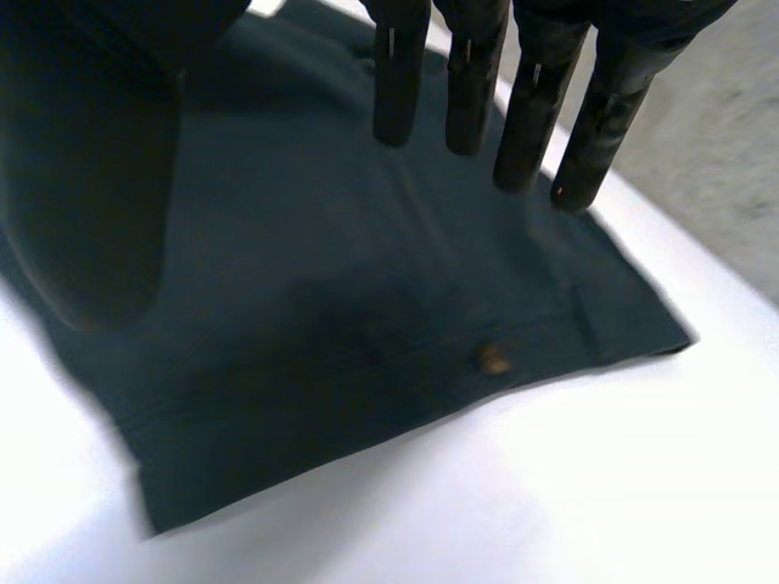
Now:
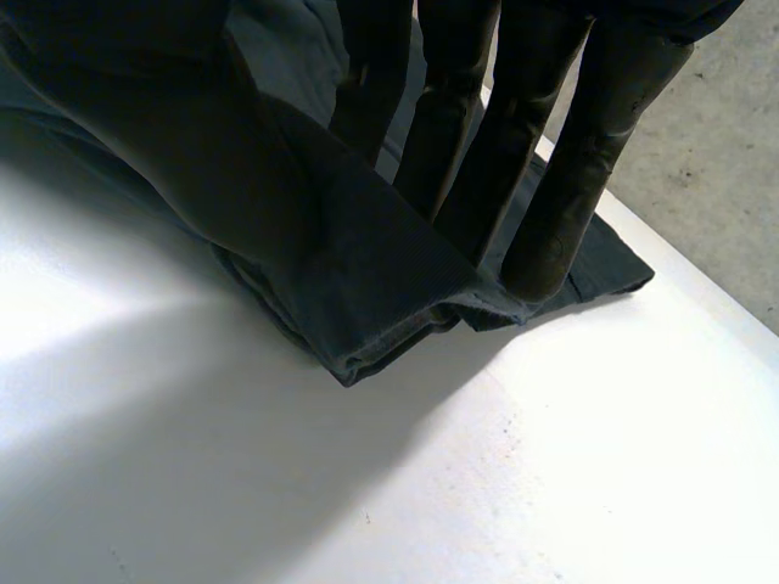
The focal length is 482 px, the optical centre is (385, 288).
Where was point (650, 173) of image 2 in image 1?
[717, 203]
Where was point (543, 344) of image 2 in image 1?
[566, 426]
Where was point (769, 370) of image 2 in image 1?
out of view
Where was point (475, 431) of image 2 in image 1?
[483, 528]
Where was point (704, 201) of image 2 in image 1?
[778, 233]
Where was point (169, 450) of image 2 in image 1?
[214, 558]
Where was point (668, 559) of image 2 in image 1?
out of view
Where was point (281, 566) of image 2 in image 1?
out of view
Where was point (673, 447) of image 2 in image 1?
[700, 534]
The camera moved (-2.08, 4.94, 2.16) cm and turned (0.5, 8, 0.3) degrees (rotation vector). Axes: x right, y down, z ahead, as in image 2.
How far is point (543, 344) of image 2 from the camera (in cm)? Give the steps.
Match in image 1: (566, 426)
Lens distortion: small
With the camera's turn undone = (566, 426) rotated by (-0.5, -8, -0.3) degrees = (494, 424)
Shift in y = 424 - 344 = 80 px
Pixels from centre = 424 - 288 = 136 px
Depth = (focal length * move down - pixels from centre * move ahead) / shift = (482 * 4.94 - 136 * 2.16) / 80 = (2381.08 - 293.76) / 80 = 2087.32 / 80 = 26.1 cm
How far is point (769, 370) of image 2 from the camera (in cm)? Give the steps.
Match in image 1: out of view, so can't triangulate
Estimated depth ~ 45.3 cm
